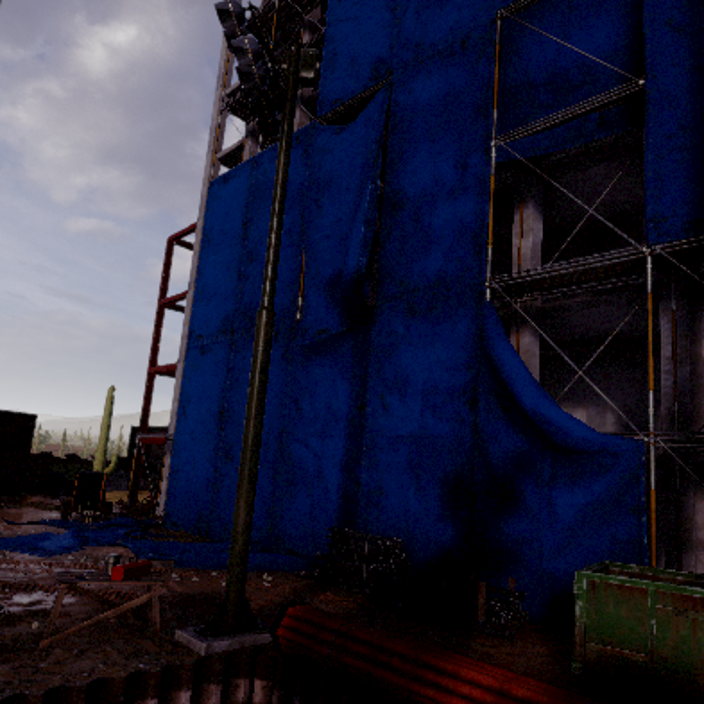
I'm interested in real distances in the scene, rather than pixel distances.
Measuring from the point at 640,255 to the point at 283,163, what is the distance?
25.2ft

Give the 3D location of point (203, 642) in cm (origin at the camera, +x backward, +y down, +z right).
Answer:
(-902, 458, -232)

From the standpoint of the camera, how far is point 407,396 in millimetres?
15945

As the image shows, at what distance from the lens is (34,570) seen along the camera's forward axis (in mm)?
14165

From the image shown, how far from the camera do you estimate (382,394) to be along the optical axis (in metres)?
16.7

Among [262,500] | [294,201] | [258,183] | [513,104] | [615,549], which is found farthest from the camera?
[258,183]

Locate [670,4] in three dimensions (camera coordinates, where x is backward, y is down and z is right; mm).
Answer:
(-12594, -7681, 7084)

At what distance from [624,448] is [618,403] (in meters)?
6.81

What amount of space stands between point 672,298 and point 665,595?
24.1ft

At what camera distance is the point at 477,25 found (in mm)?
16866

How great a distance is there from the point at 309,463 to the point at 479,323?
741cm

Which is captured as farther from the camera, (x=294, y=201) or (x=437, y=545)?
(x=294, y=201)

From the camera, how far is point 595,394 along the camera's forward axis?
59.0 ft

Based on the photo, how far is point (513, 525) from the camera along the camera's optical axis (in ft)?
41.7

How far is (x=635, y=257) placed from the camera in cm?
1208

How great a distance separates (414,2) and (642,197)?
389 inches

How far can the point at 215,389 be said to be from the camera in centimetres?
2371

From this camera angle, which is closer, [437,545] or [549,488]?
[549,488]

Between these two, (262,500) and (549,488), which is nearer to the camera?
(549,488)

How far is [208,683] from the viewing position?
8553 mm

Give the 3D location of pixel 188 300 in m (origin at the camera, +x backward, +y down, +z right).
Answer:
(-31.12, -2.72, -8.63)

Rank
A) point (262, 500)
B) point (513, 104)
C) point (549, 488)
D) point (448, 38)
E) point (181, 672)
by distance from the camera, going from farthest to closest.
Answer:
point (262, 500)
point (448, 38)
point (513, 104)
point (549, 488)
point (181, 672)

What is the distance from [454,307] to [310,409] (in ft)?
20.6
